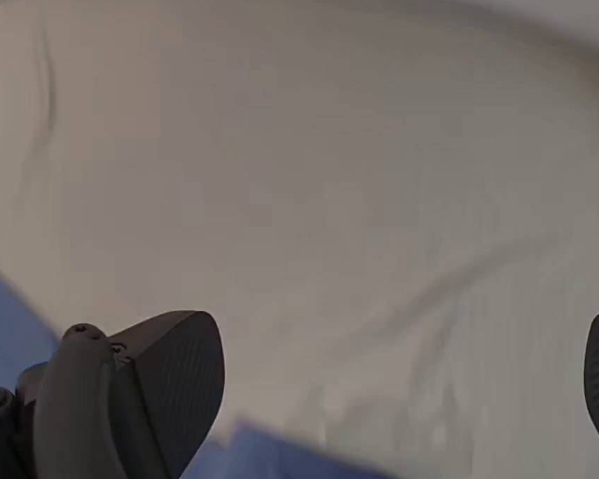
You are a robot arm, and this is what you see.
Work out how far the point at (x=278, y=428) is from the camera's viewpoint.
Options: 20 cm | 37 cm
37 cm

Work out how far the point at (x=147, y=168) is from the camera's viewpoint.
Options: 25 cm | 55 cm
55 cm

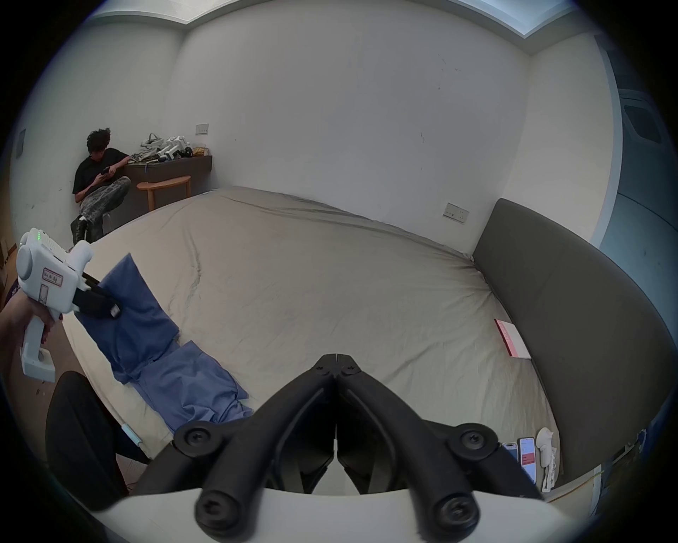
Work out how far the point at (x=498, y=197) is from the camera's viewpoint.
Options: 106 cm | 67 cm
106 cm

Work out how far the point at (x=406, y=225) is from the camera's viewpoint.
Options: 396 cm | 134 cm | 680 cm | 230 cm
134 cm

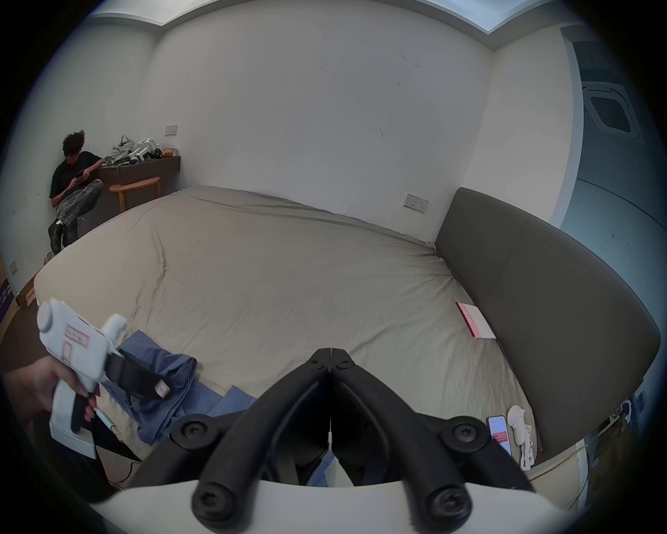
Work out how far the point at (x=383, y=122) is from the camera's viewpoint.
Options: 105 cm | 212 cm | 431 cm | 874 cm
105 cm

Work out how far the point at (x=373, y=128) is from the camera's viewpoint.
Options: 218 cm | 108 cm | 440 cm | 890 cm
108 cm

